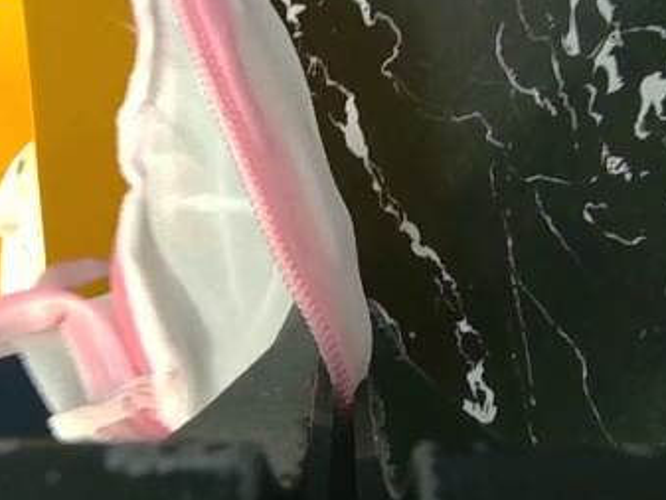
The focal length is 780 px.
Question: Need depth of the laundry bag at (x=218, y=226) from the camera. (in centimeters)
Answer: Relative to the camera, the laundry bag at (x=218, y=226) sits at a depth of 20.5 cm.

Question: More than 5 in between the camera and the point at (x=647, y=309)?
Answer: yes

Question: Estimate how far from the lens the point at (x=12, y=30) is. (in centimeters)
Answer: The point at (x=12, y=30) has a depth from the camera of 46.2 cm.

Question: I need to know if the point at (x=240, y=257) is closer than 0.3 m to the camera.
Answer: yes

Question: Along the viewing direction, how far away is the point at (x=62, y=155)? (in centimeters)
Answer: From the viewpoint of this photo, the point at (x=62, y=155) is 30.5 cm away.

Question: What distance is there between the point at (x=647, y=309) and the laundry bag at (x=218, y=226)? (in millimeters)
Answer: The straight-line distance between the point at (x=647, y=309) and the laundry bag at (x=218, y=226) is 139 mm.

